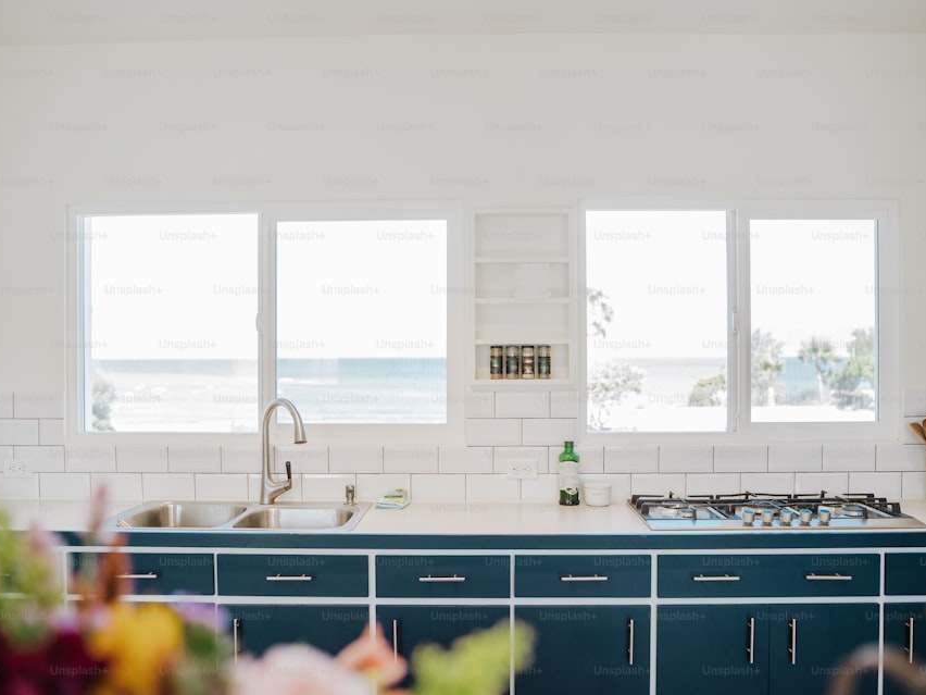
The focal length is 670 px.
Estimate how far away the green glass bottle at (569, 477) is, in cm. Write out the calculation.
Edge pixels: (569, 440), (569, 505)
Physical span ≈ 27.7 cm
Span in pixels = 505 - 440 = 65 px
Depth = focal length × physical span / span in pixels = 670 × 27.7 / 65 = 285.5 cm
